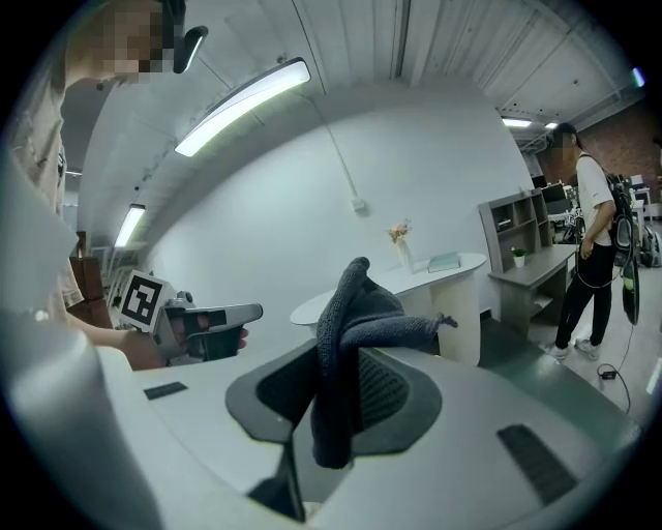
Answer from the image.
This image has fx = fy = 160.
Q1. please estimate depth for the cloth at pixel (358, 311)
A1. ~0.11 m.

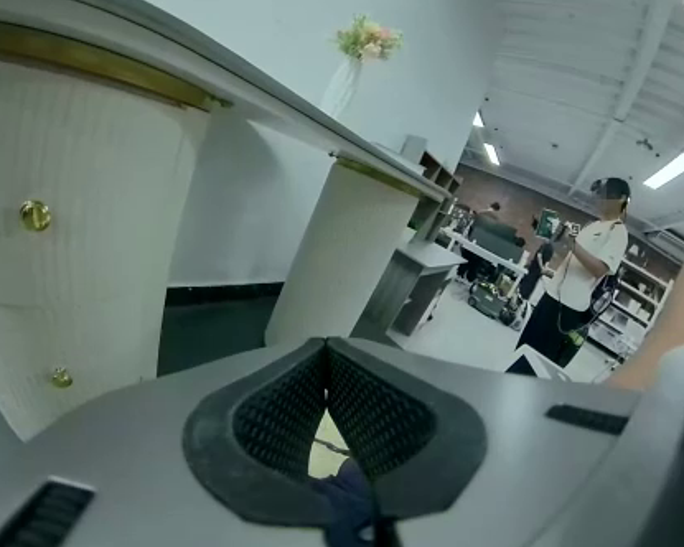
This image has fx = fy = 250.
Q2. please estimate depth for the surface at (252, 7)
A2. ~0.42 m.

